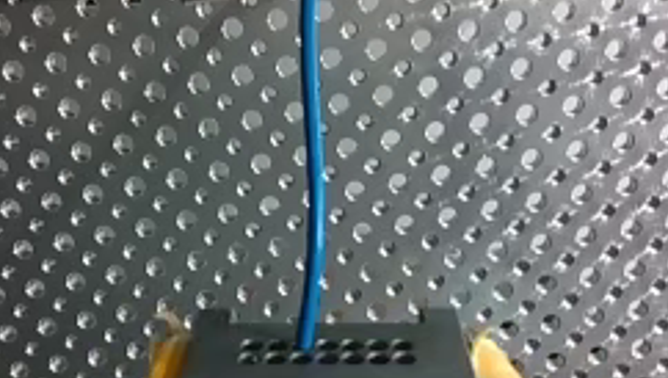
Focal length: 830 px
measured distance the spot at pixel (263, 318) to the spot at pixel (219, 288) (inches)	1.0
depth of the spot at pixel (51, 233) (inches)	15.3
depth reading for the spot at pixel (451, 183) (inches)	14.9
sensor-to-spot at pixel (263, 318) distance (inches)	15.6
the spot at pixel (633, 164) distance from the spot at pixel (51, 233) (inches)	10.6
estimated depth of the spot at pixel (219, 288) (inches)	15.5
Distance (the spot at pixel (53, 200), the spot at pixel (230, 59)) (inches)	4.2
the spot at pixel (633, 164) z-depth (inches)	14.8
